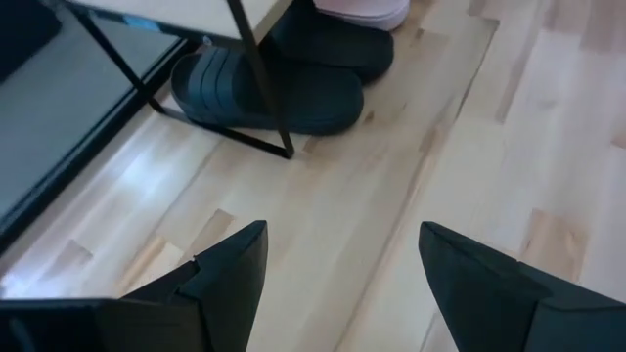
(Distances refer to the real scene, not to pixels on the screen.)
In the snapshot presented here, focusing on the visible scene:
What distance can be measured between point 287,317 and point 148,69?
0.347 meters

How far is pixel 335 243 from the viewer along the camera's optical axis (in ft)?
0.936

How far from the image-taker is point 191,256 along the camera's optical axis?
297 mm

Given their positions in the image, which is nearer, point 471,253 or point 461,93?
point 471,253

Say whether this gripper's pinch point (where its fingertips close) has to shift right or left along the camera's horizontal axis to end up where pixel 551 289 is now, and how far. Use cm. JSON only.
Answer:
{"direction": "right", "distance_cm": 3.6}

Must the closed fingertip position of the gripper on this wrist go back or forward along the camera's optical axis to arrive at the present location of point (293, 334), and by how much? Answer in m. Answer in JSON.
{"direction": "forward", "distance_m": 0.145}

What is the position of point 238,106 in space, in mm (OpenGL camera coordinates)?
(-81, 76, -329)

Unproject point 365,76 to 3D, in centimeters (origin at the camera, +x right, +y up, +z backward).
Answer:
(5.5, 11.3, -35.0)

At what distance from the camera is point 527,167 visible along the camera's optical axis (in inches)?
11.56

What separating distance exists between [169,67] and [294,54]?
0.566ft

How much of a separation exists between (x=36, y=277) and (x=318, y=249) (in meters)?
0.279

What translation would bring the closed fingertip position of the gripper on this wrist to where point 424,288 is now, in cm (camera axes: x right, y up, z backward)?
(7.8, -7.0, -14.8)

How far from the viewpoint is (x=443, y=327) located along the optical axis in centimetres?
24.3

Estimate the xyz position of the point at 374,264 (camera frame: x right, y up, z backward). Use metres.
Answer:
(0.050, -0.073, -0.272)

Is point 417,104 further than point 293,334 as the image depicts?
Yes

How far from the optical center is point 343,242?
285mm

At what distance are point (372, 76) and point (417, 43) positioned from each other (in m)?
0.089

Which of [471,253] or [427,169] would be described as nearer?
[471,253]

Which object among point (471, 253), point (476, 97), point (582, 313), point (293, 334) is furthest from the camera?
point (476, 97)

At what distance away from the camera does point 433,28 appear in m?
0.397

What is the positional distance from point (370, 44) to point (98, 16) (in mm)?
262

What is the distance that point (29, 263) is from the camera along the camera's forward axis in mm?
316

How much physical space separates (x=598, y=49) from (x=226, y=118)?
1.369 ft

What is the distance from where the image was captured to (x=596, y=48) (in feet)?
1.143

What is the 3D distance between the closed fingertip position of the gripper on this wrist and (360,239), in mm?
180

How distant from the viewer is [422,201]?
0.292 meters

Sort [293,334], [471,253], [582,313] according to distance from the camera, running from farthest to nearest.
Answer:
[293,334], [471,253], [582,313]
